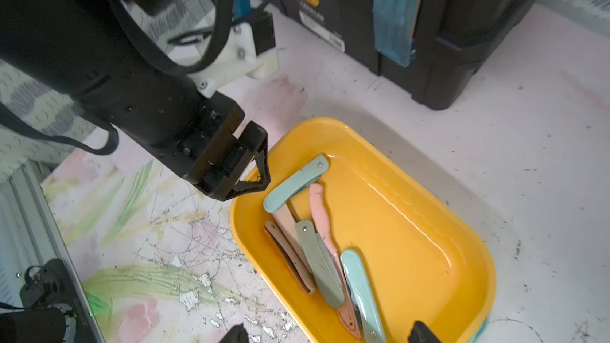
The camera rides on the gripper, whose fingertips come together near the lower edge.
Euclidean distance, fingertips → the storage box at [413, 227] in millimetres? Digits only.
212
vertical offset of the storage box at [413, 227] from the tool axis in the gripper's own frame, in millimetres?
down by 63
